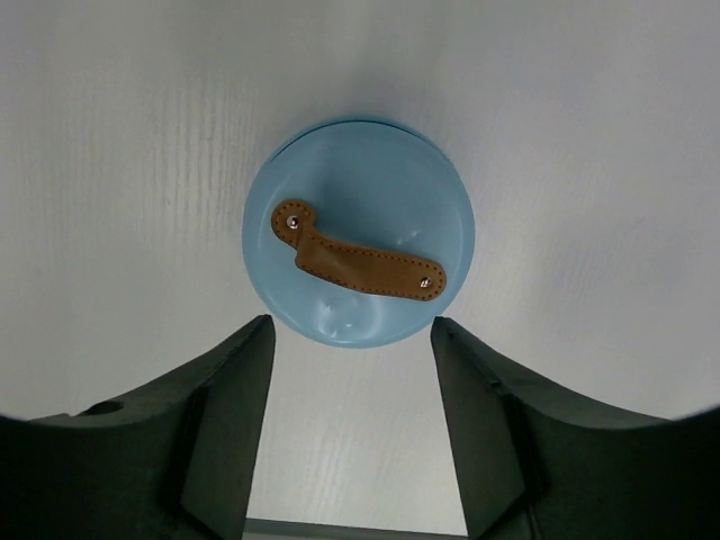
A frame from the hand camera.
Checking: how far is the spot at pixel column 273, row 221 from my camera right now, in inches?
7.2 inches
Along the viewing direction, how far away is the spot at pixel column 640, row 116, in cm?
20.3 centimetres
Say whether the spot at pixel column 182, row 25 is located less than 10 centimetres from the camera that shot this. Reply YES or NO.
NO
